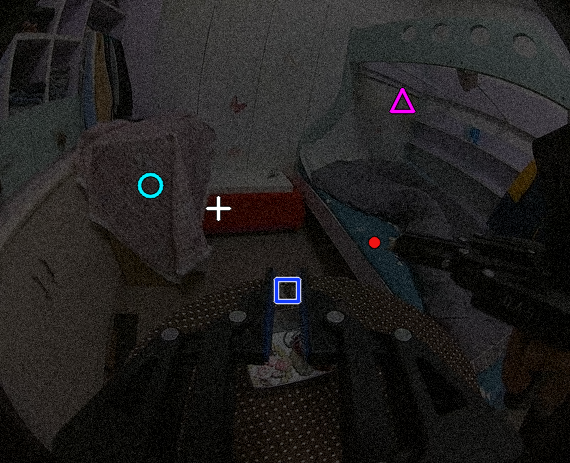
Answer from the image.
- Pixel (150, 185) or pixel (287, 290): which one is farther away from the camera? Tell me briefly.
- Between pixel (287, 290) and pixel (150, 185), the one that lies farther from the camera is pixel (150, 185).
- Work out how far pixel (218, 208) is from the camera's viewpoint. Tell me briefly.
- Seen from the camera, pixel (218, 208) lies at a depth of 1.34 m.
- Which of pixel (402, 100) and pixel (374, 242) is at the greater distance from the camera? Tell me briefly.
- Of pixel (402, 100) and pixel (374, 242), the more remote from the camera is pixel (402, 100).
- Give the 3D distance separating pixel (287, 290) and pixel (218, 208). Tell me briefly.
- The estimated distance from pixel (218, 208) to pixel (287, 290) is 1.09 m.
